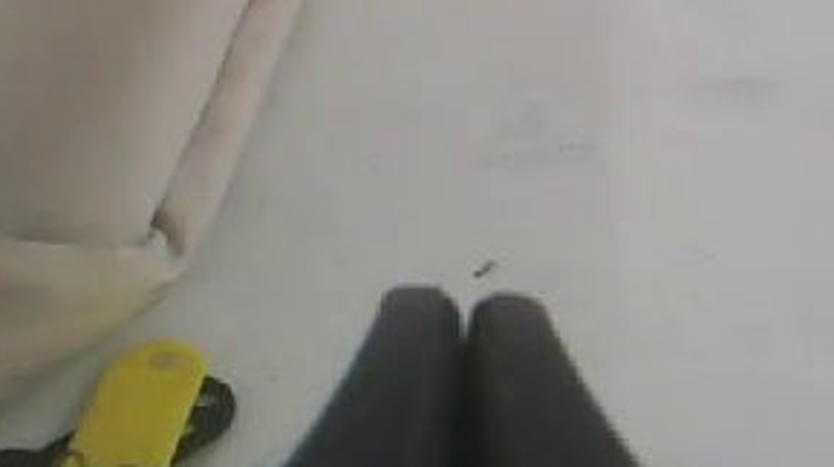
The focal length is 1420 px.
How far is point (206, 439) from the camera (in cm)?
30.3
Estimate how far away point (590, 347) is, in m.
0.332
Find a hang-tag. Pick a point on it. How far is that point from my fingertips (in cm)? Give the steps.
Where the fingertips would meet: pixel (458, 402), depth ≈ 12.0 cm
Hang-tag: pixel (137, 416), depth ≈ 29.6 cm
Forward = object depth - fingertip depth = 29.6 - 12.0 = 17.6 cm
Right of the fingertips ≈ -6.8 cm
Down from the fingertips ≈ 5.0 cm
Straight-line distance = √(forward² + right² + down²) = √(17.6² + (-6.8)² + 5.0²) = 19.5 cm
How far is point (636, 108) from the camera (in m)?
0.406
